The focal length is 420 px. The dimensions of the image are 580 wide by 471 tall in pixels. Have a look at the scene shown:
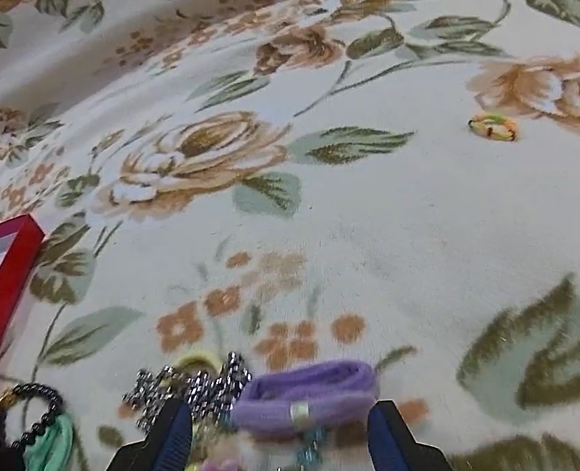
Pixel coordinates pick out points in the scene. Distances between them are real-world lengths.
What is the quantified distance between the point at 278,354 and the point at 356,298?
1.57 inches

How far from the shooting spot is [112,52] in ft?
1.50

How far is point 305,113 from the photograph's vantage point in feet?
0.94

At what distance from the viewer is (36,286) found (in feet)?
0.91

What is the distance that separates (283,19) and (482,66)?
23.2 centimetres

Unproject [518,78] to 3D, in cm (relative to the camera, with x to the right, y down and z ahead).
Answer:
(16.1, -11.8, 25.0)

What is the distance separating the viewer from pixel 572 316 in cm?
13.0

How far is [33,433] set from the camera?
162 mm

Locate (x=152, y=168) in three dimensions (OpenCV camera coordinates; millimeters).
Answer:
(-105, -54, 307)

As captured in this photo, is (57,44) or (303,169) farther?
(57,44)

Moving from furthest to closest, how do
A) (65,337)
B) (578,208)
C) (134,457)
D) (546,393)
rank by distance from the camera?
(65,337) > (578,208) > (546,393) > (134,457)

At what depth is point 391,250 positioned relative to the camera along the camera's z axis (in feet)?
0.59

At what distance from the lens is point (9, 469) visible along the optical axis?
14.0 centimetres

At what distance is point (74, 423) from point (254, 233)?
0.451 feet

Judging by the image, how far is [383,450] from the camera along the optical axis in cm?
9.4

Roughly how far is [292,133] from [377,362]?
174 mm

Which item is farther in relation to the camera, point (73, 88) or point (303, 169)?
point (73, 88)
